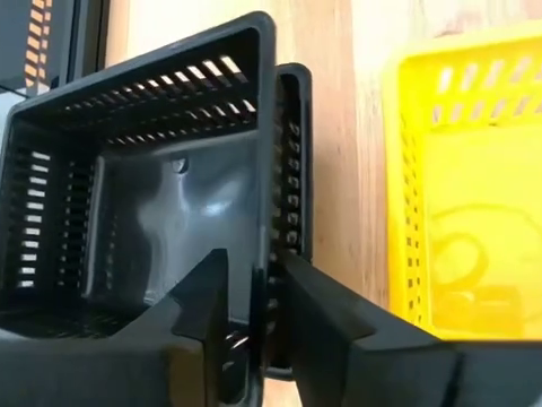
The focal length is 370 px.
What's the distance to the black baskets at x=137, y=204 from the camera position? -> roughly 20cm
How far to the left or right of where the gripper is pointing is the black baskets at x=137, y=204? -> 5cm left
